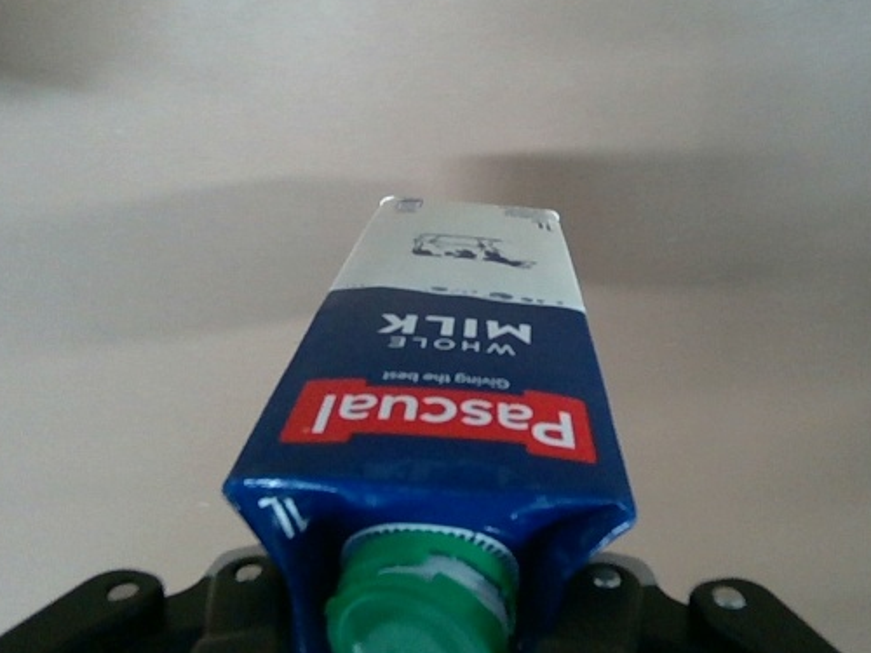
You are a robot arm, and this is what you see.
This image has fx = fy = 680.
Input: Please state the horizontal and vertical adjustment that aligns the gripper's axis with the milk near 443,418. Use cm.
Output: 0.3 centimeters right and 4.1 centimeters up
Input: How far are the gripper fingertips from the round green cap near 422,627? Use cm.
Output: ~5.9 centimeters
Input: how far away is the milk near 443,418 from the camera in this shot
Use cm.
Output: ~12.4 centimeters
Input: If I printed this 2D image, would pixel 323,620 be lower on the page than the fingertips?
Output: yes
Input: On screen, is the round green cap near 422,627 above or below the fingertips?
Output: below
